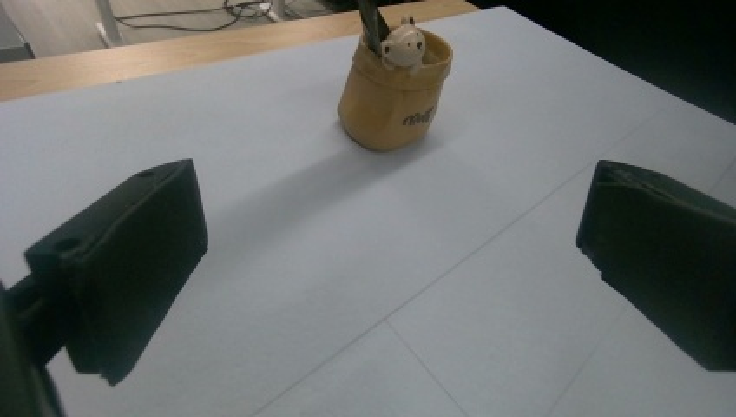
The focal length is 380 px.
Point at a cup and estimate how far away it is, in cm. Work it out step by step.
Pixel: (387, 108)
Edge pixels: (349, 74), (438, 102)
Size in pixels = sqrt((438 - 349)^2 + (102 - 74)^2) = 93 px
Real size ≈ 7.6 cm
Distance from the camera = focal length * real size / size in pixels = 380 * 7.6 / 93 = 31.1 cm
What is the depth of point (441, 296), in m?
0.237
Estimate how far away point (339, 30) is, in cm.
51.2
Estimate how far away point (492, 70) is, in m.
0.466
